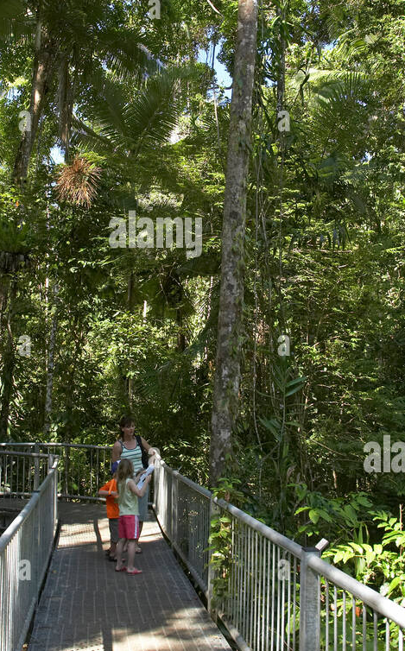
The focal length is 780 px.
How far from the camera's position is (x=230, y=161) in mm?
8449

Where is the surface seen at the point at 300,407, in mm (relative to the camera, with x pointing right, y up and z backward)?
(1161, -958, -9407)

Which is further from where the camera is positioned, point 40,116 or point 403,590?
point 40,116

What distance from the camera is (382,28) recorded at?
633 inches

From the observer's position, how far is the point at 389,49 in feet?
52.1

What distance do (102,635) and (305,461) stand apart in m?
3.12

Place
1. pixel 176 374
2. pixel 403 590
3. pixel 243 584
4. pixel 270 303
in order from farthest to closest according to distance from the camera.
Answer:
pixel 176 374 > pixel 270 303 > pixel 243 584 > pixel 403 590

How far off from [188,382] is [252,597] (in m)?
9.32

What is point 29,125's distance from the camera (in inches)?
632

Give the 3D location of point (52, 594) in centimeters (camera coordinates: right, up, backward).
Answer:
(-152, -270, -794)

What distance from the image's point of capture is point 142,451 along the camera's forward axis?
9.12 metres

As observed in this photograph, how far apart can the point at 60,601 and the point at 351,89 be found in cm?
1264

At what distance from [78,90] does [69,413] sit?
795 centimetres

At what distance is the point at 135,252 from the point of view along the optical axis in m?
16.1

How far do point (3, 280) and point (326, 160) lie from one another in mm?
6960

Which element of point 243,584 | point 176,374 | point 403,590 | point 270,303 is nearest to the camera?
point 403,590

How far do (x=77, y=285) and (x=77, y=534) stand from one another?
6.32m

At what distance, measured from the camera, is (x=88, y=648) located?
624 centimetres

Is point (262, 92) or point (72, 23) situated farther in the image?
point (72, 23)

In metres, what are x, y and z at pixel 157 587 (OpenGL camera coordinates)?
(-0.48, -2.74, -8.33)

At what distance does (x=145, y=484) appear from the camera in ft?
29.2

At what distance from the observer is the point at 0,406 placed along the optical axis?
15889mm

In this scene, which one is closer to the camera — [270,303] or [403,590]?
[403,590]
